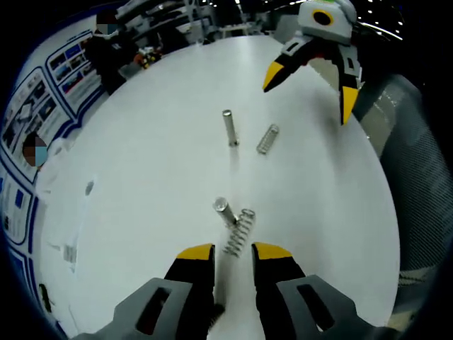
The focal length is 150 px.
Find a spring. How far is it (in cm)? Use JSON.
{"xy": [239, 231], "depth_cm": 15.4}
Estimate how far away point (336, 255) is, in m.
0.12
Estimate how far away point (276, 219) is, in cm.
15.4
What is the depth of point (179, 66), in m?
0.57
